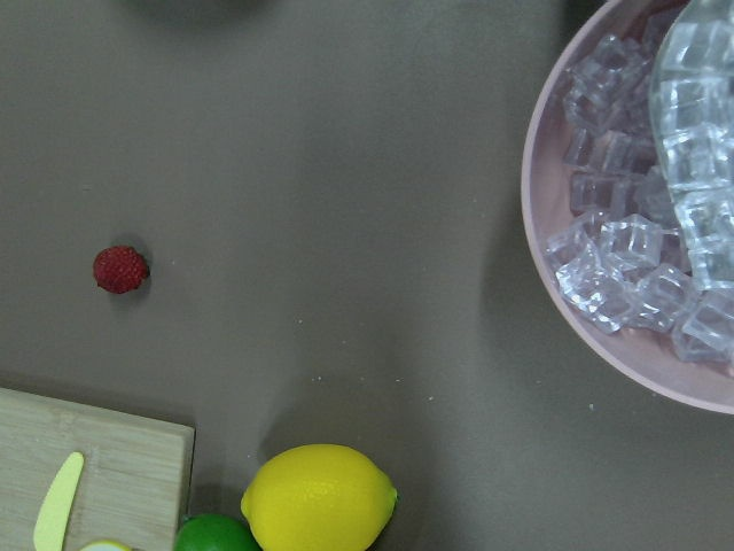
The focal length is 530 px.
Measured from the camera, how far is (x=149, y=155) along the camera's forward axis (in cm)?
35.5

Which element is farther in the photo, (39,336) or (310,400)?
(39,336)

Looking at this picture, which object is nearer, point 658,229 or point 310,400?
point 658,229

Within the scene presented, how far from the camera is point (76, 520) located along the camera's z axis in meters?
0.36

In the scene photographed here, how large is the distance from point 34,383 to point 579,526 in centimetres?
38.2

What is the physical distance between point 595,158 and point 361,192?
138 mm

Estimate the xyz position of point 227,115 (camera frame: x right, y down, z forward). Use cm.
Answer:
(-9.2, -10.3, 34.6)

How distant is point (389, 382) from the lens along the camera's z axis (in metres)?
0.34

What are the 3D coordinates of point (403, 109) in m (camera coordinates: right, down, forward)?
(0.022, -0.102, 0.331)

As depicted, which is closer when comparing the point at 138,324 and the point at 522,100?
the point at 522,100

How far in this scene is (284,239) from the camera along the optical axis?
347mm

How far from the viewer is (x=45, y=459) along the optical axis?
14.08 inches

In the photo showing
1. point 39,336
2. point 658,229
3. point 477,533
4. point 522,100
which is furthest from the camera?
point 39,336

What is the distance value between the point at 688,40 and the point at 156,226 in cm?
31.7

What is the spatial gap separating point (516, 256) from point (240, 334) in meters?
0.19

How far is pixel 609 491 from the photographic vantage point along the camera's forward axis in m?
0.33

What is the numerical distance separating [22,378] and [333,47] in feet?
1.03

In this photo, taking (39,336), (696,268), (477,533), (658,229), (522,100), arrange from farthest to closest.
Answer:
(39,336)
(477,533)
(522,100)
(658,229)
(696,268)

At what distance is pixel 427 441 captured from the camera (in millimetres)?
343

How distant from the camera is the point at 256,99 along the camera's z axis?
1.126 feet

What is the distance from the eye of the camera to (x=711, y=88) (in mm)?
229

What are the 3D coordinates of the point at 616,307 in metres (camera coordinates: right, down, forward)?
(0.124, 0.017, 0.266)

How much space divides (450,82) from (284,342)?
7.72 inches
